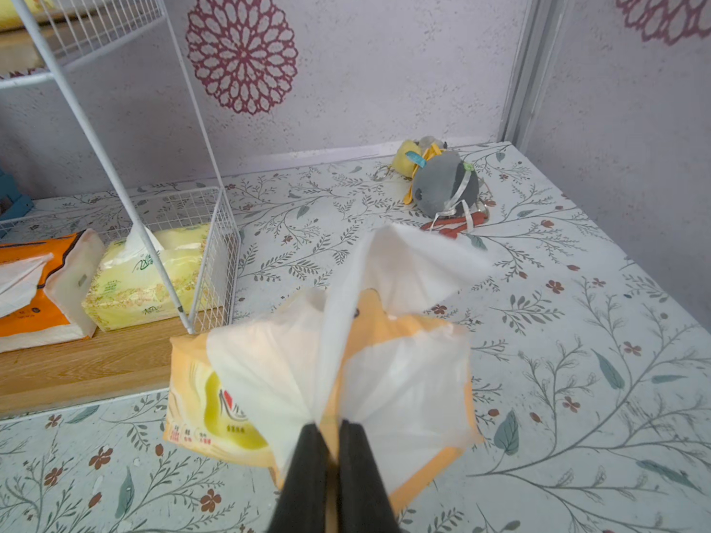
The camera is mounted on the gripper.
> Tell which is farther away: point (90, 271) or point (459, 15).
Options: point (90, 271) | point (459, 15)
point (459, 15)
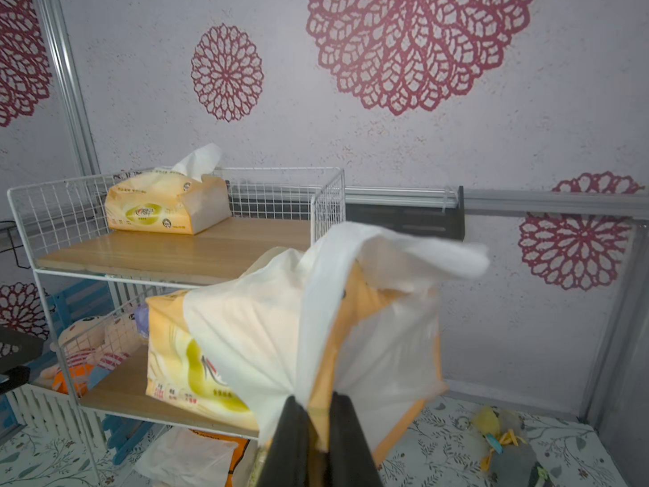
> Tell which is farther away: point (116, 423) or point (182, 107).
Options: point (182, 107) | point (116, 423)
point (182, 107)
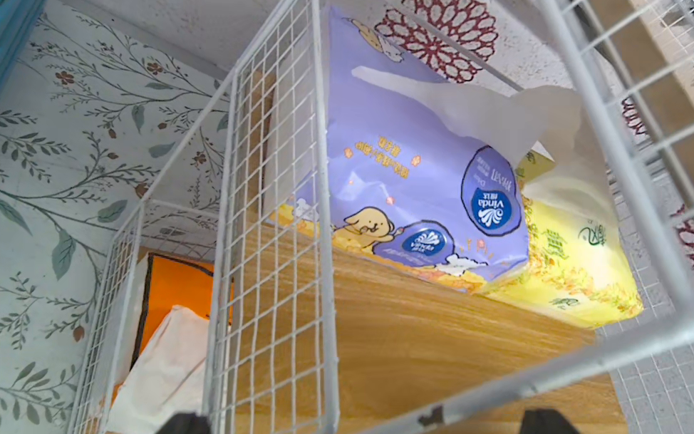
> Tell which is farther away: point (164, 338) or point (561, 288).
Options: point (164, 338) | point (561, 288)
point (164, 338)
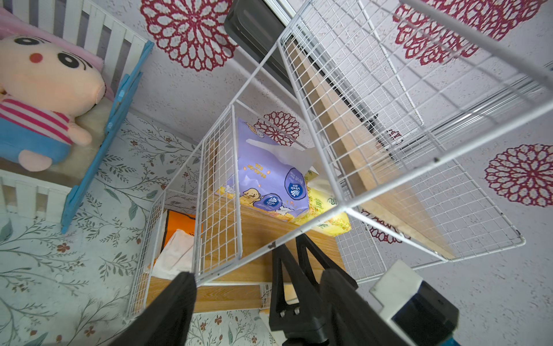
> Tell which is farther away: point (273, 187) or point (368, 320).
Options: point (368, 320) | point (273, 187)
point (273, 187)
